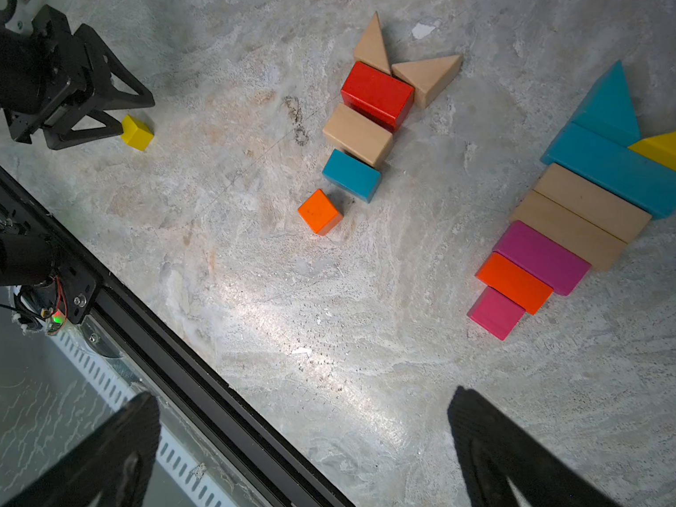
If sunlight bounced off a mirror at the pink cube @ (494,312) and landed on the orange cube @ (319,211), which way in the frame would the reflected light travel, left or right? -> left
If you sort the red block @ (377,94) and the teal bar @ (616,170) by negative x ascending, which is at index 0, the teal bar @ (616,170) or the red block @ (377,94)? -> the teal bar
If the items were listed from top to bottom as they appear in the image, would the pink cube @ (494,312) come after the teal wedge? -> yes
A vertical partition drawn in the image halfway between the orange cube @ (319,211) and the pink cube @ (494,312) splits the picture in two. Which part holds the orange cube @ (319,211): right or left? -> left
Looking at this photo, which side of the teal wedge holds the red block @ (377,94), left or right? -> left
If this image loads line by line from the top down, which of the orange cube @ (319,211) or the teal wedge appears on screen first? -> the teal wedge
